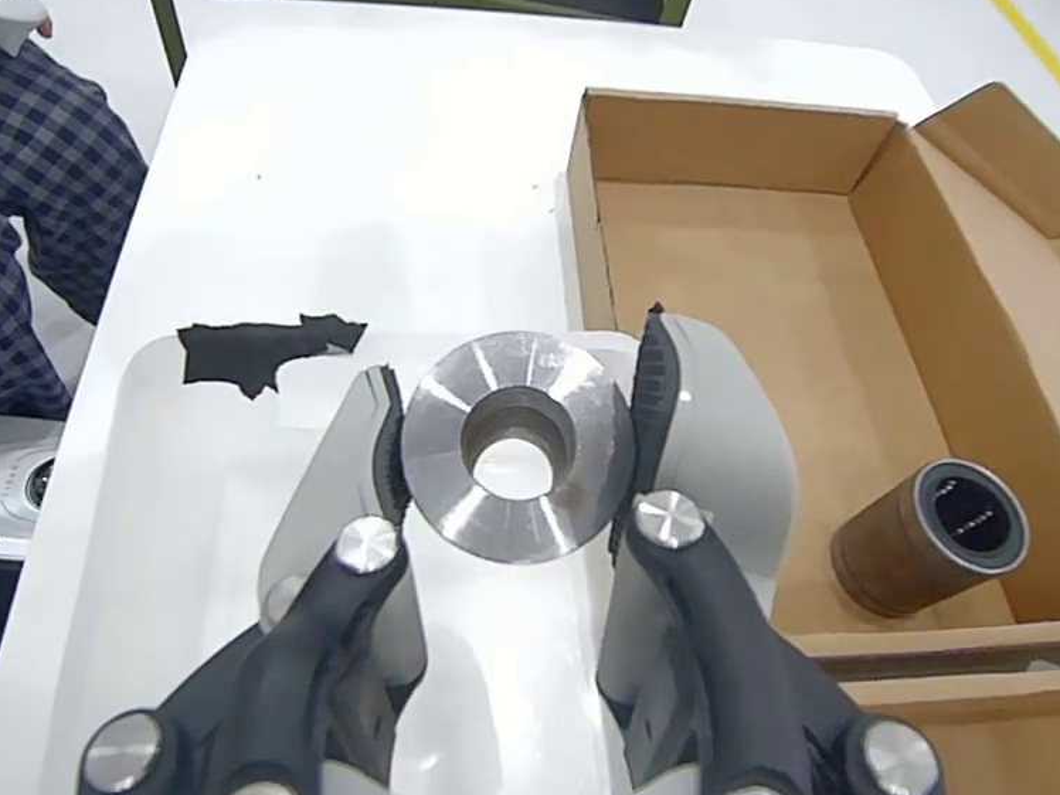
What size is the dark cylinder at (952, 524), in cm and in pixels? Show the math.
Actual size ≈ 8.5 cm
Endpoints: (836, 575), (1015, 497)
Size in the image = √((1015 − 836)² + (575 − 497)²) = 195 px
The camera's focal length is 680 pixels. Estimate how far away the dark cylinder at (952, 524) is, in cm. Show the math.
Distance = focal length × actual size ÷ size in the image = 680 × 8.5 ÷ 195 = 29.6 cm
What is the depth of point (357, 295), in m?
0.38
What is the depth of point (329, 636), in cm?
7.7
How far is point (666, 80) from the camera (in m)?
0.52
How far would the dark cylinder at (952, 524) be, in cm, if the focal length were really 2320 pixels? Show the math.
Distance = focal length × actual size ÷ size in the image = 2320 × 8.5 ÷ 195 = 101.1 cm
